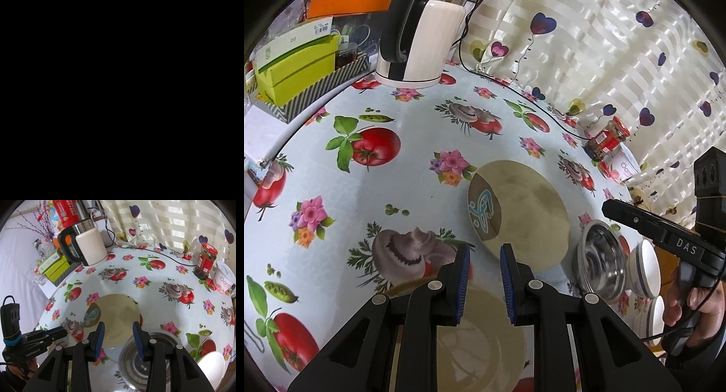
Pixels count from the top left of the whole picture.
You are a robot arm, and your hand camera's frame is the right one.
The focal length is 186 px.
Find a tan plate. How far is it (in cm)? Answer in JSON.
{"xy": [481, 341], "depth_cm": 13.9}
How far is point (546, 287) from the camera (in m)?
0.07
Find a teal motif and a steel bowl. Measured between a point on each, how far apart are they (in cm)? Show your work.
Teal motif: pixel (485, 207), depth ≈ 20.1 cm
Steel bowl: pixel (601, 262), depth ≈ 24.8 cm
Gap in the image plane ≈ 21.2 cm
Depth gap = 24.8 − 20.1 = 4.7 cm
Distance = √(gap in the image plane² + depth gap²) = √(21.2² + 4.7²) = 21.7 cm
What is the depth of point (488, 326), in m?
0.15
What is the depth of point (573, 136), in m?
0.46
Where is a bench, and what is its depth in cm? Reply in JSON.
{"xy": [412, 168], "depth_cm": 20.2}
